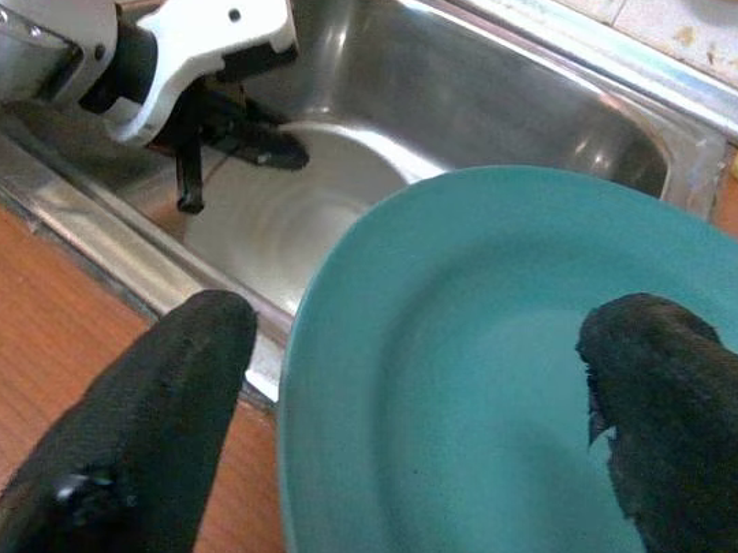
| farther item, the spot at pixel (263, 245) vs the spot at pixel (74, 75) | The spot at pixel (263, 245) |
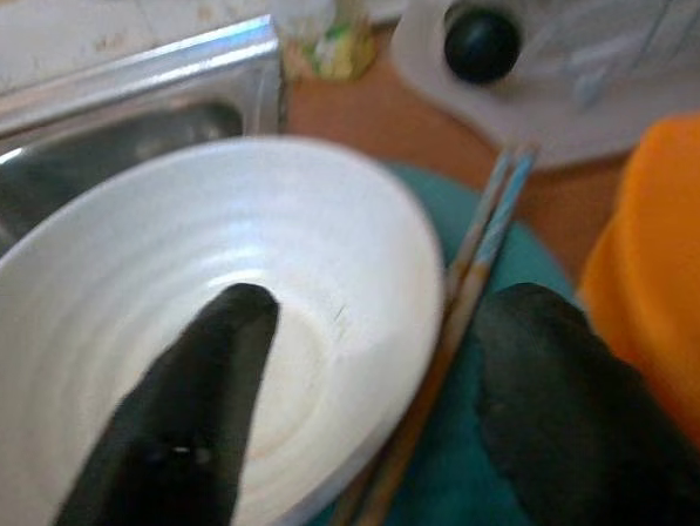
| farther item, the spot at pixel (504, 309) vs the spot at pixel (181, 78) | The spot at pixel (181, 78) |
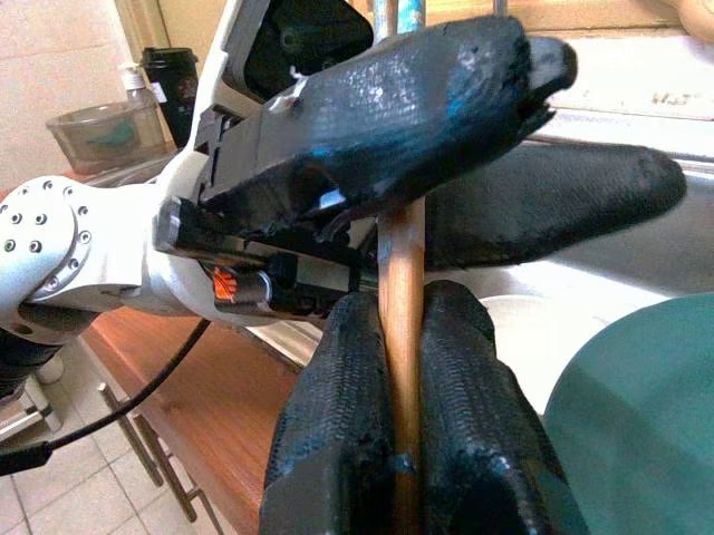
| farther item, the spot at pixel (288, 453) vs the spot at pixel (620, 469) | The spot at pixel (620, 469) |
